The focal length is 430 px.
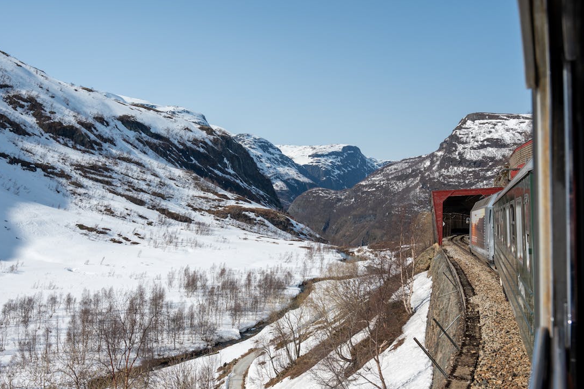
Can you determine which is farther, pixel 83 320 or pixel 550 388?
pixel 83 320

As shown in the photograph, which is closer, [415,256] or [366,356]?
[366,356]

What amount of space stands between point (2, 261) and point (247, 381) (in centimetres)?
5904

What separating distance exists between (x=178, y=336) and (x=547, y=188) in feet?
163

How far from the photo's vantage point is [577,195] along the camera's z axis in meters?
1.79

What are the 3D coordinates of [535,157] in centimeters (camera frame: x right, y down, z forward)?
(110, -17, 194)

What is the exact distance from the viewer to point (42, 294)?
5556 centimetres

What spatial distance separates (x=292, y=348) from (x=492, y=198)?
85.0 ft

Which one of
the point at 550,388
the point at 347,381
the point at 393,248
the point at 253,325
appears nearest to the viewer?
the point at 550,388

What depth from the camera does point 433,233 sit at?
141ft

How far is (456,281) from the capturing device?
19.0 metres

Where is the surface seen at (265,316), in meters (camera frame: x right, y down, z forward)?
(-3.58, 16.38, 58.43)

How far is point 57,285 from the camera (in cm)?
6022

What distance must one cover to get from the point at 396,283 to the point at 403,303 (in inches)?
139

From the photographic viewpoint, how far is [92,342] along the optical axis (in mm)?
41119

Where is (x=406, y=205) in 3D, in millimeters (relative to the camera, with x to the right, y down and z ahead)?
(8548, 839, 32052)

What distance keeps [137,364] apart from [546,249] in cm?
4113

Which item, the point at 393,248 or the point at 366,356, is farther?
the point at 393,248

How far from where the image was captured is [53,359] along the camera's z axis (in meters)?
35.2

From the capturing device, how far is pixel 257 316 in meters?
57.8

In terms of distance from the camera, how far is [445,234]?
4404 centimetres

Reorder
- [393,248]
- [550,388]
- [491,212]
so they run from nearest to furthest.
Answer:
1. [550,388]
2. [491,212]
3. [393,248]

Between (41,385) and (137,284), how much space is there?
1537 inches
